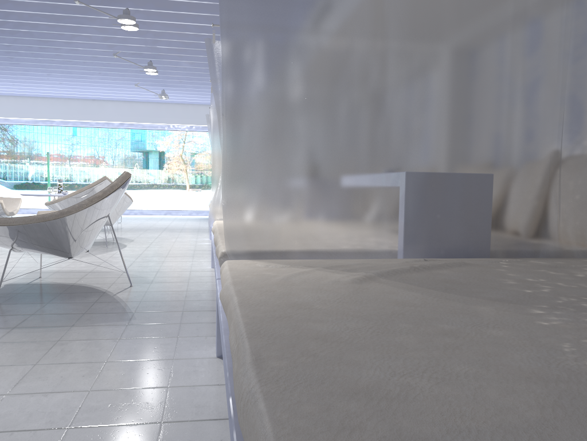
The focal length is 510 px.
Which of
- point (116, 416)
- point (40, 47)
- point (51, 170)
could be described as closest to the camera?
point (116, 416)

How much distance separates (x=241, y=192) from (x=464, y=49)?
112 centimetres

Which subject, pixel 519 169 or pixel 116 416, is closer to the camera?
pixel 116 416

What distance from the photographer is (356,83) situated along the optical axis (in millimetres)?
2088

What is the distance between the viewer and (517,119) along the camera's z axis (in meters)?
2.21

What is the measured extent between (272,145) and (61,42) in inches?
231

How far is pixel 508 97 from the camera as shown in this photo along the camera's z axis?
7.27 ft

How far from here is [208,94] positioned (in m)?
10.1

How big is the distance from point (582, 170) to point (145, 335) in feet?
6.90

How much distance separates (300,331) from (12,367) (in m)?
1.40

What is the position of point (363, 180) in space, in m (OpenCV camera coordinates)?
(0.29, -0.17, 2.13)

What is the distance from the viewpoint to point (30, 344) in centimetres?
211

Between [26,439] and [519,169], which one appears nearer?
[26,439]

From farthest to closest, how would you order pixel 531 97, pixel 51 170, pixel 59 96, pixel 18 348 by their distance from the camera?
pixel 51 170 → pixel 59 96 → pixel 531 97 → pixel 18 348

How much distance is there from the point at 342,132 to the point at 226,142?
1.55ft

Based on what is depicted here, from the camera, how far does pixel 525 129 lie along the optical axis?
221cm

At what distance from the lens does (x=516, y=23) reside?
7.21 ft

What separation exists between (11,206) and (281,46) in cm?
576

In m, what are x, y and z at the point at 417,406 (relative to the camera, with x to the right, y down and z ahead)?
(0.15, 0.23, 0.63)

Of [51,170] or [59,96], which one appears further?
[51,170]

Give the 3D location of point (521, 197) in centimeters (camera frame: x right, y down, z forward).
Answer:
(101, -10, 224)

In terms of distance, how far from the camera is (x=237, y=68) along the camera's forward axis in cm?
200

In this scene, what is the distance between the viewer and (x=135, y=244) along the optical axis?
18.7 feet
